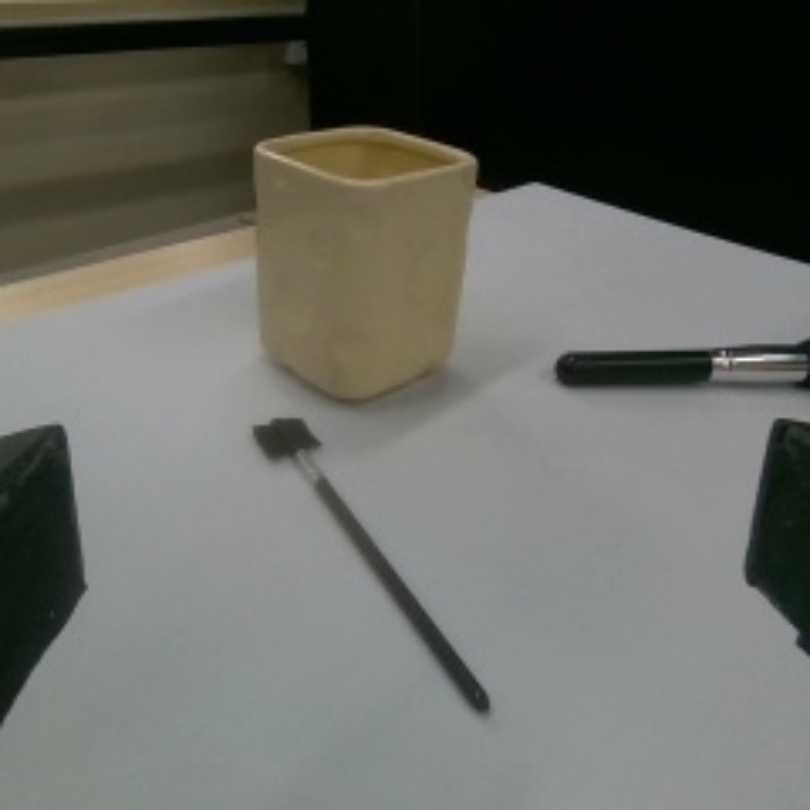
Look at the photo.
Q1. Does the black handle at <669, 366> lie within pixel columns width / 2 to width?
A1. Yes.

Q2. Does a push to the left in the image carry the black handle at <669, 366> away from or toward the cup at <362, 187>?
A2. Toward.

